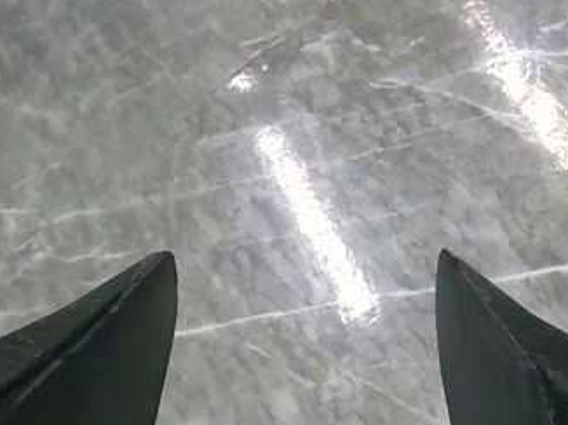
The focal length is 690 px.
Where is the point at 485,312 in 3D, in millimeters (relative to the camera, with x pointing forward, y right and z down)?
(106, 31, 16)

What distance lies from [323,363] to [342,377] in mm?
12

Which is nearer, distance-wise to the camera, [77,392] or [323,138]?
[77,392]

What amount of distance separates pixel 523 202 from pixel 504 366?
243 millimetres

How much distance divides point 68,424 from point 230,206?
299 millimetres

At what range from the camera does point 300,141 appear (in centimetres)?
37.5

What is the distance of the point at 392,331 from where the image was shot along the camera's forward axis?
33.7cm

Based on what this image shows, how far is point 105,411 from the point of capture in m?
0.106

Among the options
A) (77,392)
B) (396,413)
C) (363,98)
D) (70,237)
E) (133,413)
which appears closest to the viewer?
(77,392)

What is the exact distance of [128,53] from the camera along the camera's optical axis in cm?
44.2

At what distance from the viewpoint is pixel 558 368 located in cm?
8.4

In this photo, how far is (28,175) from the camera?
1.532ft

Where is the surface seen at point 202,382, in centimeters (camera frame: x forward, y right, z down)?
(38.2, -4.4, 9.3)

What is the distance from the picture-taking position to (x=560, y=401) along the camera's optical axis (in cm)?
7.2

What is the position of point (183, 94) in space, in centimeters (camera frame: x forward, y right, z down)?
(41.7, -6.0, -7.1)

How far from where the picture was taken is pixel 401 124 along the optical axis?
35.0 centimetres

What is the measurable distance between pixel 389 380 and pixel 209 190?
0.147 metres

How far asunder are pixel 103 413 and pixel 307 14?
0.315 metres

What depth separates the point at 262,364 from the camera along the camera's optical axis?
367 mm

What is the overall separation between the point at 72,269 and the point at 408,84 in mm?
237

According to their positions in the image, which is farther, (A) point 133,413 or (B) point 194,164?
(B) point 194,164

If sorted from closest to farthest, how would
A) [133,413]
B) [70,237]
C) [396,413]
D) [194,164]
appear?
1. [133,413]
2. [396,413]
3. [194,164]
4. [70,237]
